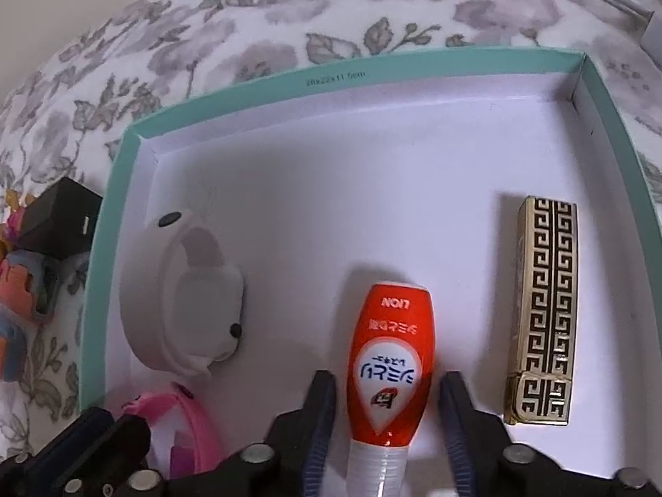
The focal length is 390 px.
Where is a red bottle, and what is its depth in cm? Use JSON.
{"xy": [390, 359], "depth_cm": 11.8}
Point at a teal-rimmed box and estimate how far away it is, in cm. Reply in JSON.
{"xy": [636, 191], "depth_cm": 12.0}
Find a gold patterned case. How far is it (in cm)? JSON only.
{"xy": [546, 310], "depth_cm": 12.1}
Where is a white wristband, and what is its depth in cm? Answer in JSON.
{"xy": [178, 297], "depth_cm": 11.8}
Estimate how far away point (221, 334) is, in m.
0.137
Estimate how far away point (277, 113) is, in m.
0.169
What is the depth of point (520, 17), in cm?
18.1
